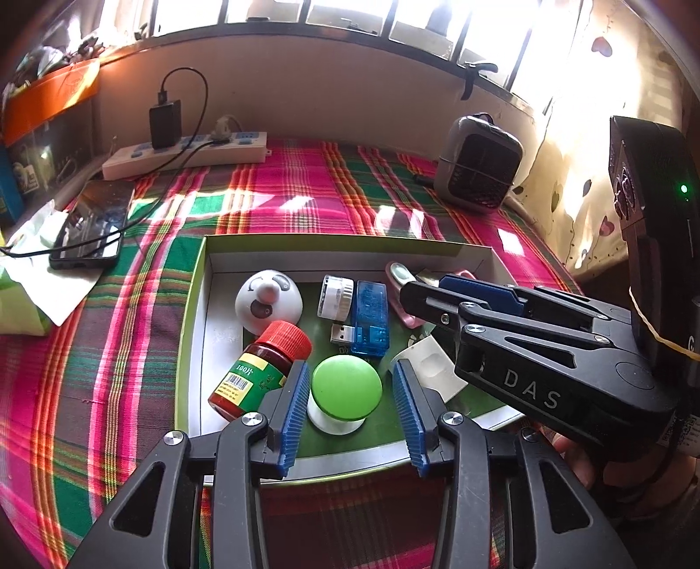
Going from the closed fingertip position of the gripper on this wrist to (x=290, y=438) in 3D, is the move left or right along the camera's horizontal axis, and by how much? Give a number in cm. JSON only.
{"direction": "left", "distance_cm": 1.9}

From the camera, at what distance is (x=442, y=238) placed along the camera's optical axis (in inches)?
11.21

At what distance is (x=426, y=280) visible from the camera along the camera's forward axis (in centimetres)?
21.0

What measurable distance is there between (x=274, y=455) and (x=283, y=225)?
20.4 cm

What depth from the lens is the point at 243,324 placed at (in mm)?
148

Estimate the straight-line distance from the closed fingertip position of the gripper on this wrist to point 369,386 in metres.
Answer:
0.02

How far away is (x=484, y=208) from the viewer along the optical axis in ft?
1.15

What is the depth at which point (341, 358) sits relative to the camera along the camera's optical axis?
12.8 cm

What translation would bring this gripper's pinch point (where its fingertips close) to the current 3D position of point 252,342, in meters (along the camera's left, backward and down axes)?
(0.059, -0.024, -0.008)

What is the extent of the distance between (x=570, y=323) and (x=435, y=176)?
301 millimetres

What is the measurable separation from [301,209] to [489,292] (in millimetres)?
185

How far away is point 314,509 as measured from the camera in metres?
0.10

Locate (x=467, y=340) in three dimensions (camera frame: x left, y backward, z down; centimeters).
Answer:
(-4.0, -8.3, 1.4)

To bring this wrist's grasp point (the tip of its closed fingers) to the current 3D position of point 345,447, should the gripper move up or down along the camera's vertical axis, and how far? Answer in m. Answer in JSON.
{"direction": "down", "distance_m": 0.044}

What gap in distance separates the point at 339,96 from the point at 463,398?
467 mm

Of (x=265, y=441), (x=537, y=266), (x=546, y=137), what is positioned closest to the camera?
(x=265, y=441)

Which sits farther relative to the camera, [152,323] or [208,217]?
[208,217]

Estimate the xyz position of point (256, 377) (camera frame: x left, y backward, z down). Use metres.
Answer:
(0.041, -0.112, 0.036)

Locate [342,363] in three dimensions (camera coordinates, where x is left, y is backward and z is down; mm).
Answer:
(3, -125, 31)

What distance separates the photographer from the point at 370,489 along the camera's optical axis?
0.378ft

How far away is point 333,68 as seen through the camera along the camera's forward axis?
1.069 ft

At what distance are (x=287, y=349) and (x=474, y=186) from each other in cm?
33.7

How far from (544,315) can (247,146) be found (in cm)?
36.4

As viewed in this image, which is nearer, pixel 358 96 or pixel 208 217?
pixel 208 217

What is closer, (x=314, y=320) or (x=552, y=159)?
(x=314, y=320)

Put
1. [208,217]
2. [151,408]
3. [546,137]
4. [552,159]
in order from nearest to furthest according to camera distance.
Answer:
[151,408], [208,217], [546,137], [552,159]

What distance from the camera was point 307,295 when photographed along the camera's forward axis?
0.19m
